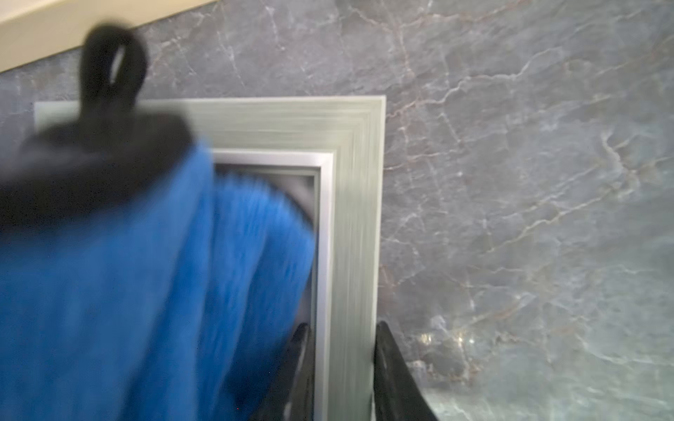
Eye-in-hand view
Query: Checking: how far is the point at column 349, row 306 from my camera right now in centimeters?
Result: About 8.9 cm from the camera.
Query: Give the depth of the point at column 555, row 173 relative to the camera. Measure in centimeters.
Result: It's roughly 8.8 cm from the lens.
Query: Estimate the distance from the camera to the point at column 269, row 71. Measure in centimeters.
Result: The camera is 10.3 cm from the point at column 269, row 71.
Query: How far into the scene is the point at column 179, row 74, counting from the camera in centimeters?
Result: 11.0 cm or so.
Query: Say how far the point at column 395, row 300 is from the point at column 530, row 35. Measure in centimeters.
Result: approx 10.7 cm
Query: How far back from the lens is the point at column 530, row 35 in centimeters?
Result: I'd estimate 8.7 cm.
Query: What's the z-distance of the point at column 395, row 300 from the camera in centimeters?
Result: 9.9 cm.
